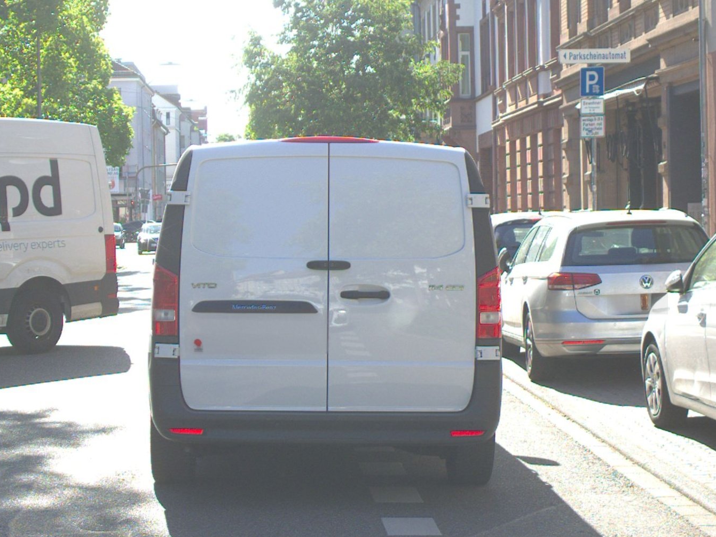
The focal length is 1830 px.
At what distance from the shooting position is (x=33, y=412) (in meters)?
13.9

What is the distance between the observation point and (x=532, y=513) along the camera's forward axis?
948 centimetres

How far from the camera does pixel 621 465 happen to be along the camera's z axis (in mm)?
11370

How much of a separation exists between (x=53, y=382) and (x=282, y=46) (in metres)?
33.4

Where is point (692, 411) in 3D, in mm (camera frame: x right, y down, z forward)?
(2211, 939, 12181)

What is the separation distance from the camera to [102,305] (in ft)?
66.2

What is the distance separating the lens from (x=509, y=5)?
5272cm

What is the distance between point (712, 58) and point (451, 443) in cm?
2083

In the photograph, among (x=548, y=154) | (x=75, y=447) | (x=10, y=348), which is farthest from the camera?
(x=548, y=154)

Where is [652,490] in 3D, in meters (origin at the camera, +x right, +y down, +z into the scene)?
(1.66, 1.24, 10.38)

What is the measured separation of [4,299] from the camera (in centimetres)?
1905

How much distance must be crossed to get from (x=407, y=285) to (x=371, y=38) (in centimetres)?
4068

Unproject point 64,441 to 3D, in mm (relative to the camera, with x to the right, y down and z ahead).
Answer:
(-1946, 1139, 12105)

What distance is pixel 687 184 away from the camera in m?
31.0

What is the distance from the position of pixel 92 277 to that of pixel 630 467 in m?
9.97

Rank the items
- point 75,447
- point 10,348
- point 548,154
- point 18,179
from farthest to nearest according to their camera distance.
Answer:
point 548,154 → point 10,348 → point 18,179 → point 75,447

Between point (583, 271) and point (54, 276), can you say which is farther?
point (54, 276)

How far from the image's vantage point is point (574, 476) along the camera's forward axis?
424 inches

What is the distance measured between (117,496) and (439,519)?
177cm

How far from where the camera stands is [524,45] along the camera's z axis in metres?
50.3

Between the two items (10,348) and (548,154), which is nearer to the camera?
(10,348)

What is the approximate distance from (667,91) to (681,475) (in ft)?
75.1

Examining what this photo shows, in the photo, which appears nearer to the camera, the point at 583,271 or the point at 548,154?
the point at 583,271
